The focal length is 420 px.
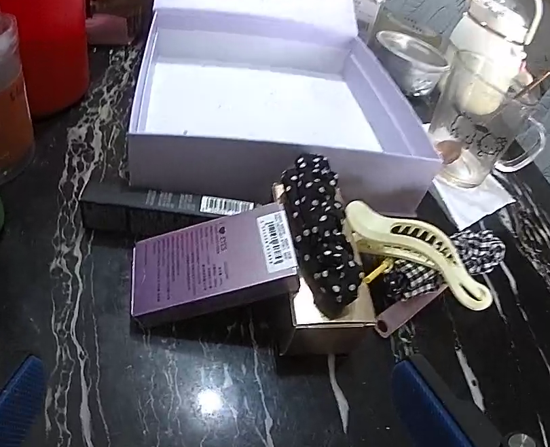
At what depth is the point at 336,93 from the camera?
1.425 feet

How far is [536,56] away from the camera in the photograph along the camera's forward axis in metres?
1.749

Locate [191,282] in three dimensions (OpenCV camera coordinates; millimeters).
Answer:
(-43, 31, 210)

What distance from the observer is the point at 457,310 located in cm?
27.5

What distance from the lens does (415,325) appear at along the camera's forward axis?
259 mm

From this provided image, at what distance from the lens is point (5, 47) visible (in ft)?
0.680

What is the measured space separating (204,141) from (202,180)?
3.1cm

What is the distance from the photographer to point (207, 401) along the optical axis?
0.648 ft

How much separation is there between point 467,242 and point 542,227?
0.192 metres

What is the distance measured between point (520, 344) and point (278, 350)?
191 millimetres

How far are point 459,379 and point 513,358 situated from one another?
0.059 metres

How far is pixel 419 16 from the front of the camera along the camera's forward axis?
0.725 m

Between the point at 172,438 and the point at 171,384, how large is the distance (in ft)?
0.097

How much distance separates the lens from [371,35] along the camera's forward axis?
0.559 m

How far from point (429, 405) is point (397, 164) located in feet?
0.721

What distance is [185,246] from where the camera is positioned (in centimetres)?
22.6

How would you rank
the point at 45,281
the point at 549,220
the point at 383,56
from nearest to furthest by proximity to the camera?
the point at 45,281 < the point at 549,220 < the point at 383,56

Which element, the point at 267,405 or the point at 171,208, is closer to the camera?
the point at 267,405

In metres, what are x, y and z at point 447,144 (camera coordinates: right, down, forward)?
(0.157, -0.071, 0.350)

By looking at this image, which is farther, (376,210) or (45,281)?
(376,210)

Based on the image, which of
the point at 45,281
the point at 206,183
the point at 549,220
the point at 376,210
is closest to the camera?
the point at 45,281

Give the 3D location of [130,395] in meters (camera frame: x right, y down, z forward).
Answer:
(-0.071, 0.087, 0.189)

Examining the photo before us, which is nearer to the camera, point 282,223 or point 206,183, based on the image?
point 282,223
